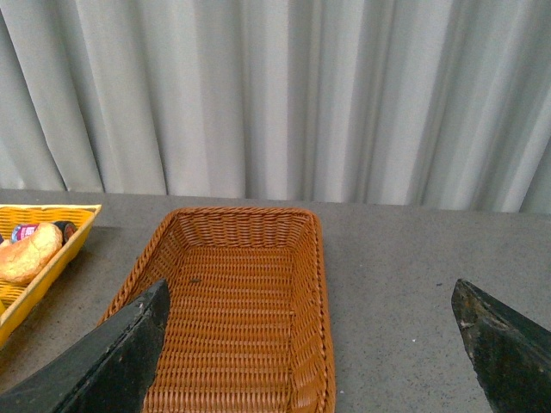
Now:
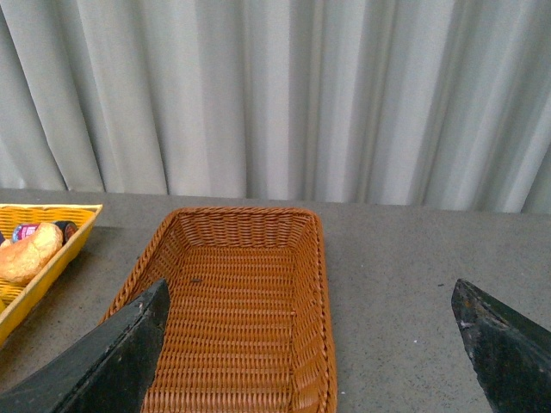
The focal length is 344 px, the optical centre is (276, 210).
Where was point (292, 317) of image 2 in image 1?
[291, 316]
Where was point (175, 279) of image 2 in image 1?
[174, 279]
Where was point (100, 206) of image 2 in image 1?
[99, 207]
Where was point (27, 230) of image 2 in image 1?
[27, 230]
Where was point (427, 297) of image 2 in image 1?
[426, 296]
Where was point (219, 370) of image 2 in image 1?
[219, 369]
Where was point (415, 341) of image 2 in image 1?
[413, 340]
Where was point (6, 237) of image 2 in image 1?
[5, 238]
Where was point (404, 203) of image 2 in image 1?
[402, 203]
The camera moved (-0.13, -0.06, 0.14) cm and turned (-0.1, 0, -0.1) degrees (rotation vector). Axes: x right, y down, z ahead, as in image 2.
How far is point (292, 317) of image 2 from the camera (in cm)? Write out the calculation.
Same point in image 1: (291, 316)
Lens distortion: small
Corrected for the turn = (291, 316) rotated by (0.1, 0, 0.1) degrees = (291, 315)
Disparity in y = 315 - 317 = -2 px, too small to triangulate
Depth by eye: about 43.6 cm
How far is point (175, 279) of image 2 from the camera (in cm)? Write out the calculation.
Same point in image 1: (174, 279)
Lens distortion: small
Corrected for the turn = (174, 279) rotated by (0.1, 0, 0.1) degrees = (174, 278)
Disparity in x = 174 - 175 = -1 px, too small to triangulate
Depth by eye: about 49.2 cm
